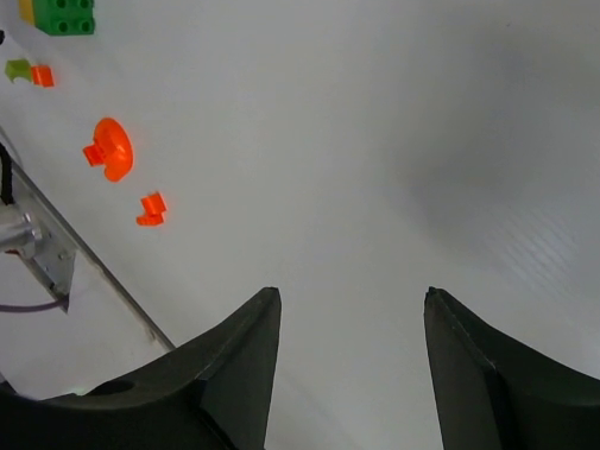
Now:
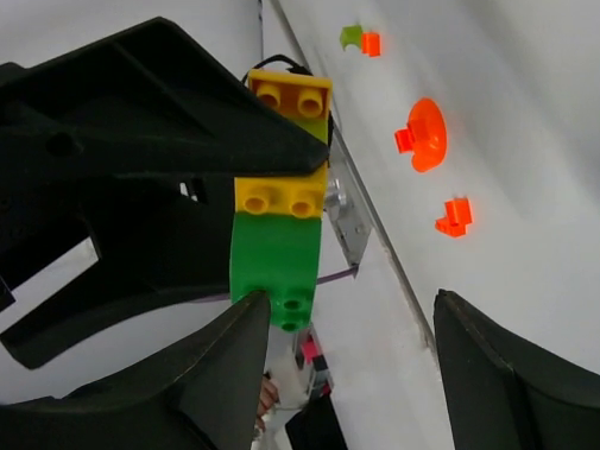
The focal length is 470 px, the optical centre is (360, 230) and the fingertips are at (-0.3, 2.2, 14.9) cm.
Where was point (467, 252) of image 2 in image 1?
[169, 236]
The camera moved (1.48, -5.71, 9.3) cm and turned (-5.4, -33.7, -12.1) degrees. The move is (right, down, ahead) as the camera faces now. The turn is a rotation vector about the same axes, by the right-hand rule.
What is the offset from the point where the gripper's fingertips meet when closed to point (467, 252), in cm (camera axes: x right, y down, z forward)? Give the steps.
Match in image 1: (169, 236)
Lens distortion: small
Without the rotation = (169, 236) rotated by (5.4, 33.7, 12.1) degrees = (462, 182)
Disparity in y = 182 - 252 = -70 px
Pixels from centre = 182 - 230 = -48 px
Depth = (focal length × move down - pixels from centre × move ahead) / disparity = (470 × (-5.71) - (-48) × 9.3) / (-70) = (-2683.7 - (-446.4)) / (-70) = -2237.3 / (-70) = 32.0 cm
Right of the camera = (x - centre x) × depth / focal length = (467 - 360) × 32.0 / 470 = 7.3 cm
Down from the camera = (y - centre y) × depth / focal length = (252 - 230) × 32.0 / 470 = 1.5 cm
From the fingertips = (right, down, depth) - fingertips = (7.3, 1.5, 32.0) - (-0.3, 2.2, 14.9) = (7.6, -0.7, 17.1) cm
Between the fingers? no
